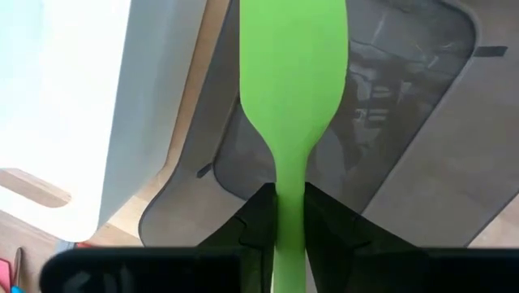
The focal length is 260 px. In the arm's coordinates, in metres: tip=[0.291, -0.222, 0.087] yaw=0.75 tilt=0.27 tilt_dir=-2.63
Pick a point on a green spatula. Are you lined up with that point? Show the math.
Green spatula: at (292, 74)
Spot straight below the gripper: (287, 195)
Offset right in the picture ≈ 0.002 m
Offset up in the picture ≈ 0.047 m
Picture right, in the arm's axes = (cos(yaw), sin(yaw)) = (cos(0.75), sin(0.75)) = (0.732, 0.682)
Picture up, in the arm's axes = (-sin(yaw), cos(yaw)) = (-0.682, 0.732)
Move = offset right * picture right + offset up * picture up = 0.002 * (0.732, 0.682) + 0.047 * (-0.682, 0.732) = (-0.031, 0.036) m
Target = tip + move = (0.291, -0.222) + (-0.031, 0.036) = (0.260, -0.186) m
Distance to move = sqrt((-0.031)^2 + 0.036^2) = 0.048 m
Lined up (within 0.02 m)? 0.048 >= 0.02, so no
